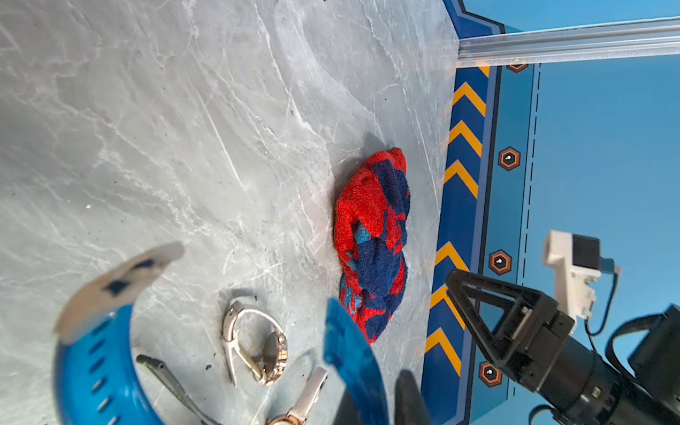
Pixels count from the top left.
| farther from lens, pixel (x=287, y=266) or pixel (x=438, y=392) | pixel (x=438, y=392) |
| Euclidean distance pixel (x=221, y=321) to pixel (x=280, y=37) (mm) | 195 |
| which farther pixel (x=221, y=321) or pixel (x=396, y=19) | pixel (x=396, y=19) |
